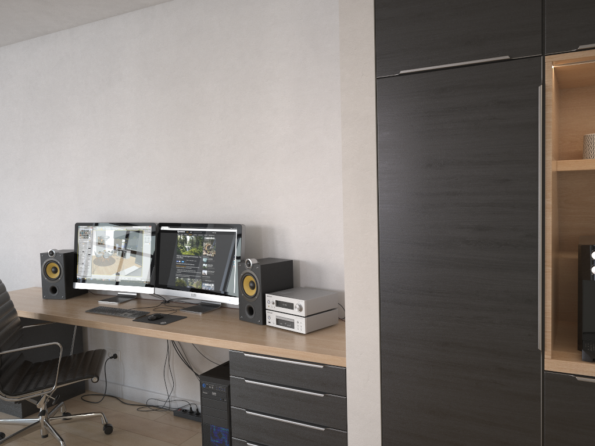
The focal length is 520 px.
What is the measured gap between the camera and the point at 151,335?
2.74 m

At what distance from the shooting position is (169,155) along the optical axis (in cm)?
338

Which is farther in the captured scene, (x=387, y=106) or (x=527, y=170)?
(x=387, y=106)

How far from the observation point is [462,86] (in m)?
1.89

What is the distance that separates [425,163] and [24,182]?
3.46m

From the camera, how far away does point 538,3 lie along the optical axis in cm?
175

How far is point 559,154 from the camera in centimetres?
227

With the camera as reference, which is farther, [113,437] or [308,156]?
[113,437]

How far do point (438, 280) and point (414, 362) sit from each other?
1.14 feet

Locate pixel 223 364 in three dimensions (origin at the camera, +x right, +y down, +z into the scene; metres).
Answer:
(-0.40, 0.77, 2.81)

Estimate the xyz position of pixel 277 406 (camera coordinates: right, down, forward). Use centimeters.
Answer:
(-9, 85, 238)

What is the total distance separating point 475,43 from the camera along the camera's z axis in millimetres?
1856

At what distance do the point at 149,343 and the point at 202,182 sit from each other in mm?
1216

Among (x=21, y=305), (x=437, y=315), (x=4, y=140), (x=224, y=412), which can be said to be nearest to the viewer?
(x=437, y=315)

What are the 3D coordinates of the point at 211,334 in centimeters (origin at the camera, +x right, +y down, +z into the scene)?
(-44, 56, 261)

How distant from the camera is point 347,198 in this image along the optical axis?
2134mm

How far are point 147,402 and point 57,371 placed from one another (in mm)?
987

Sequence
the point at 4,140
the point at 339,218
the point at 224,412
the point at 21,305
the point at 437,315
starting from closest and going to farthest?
the point at 437,315, the point at 224,412, the point at 339,218, the point at 21,305, the point at 4,140

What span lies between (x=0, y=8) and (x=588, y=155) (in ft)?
11.6

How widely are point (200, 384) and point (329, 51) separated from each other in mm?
1878

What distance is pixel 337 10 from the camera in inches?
108

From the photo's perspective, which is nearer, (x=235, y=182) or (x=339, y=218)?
(x=339, y=218)

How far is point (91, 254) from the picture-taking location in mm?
3566
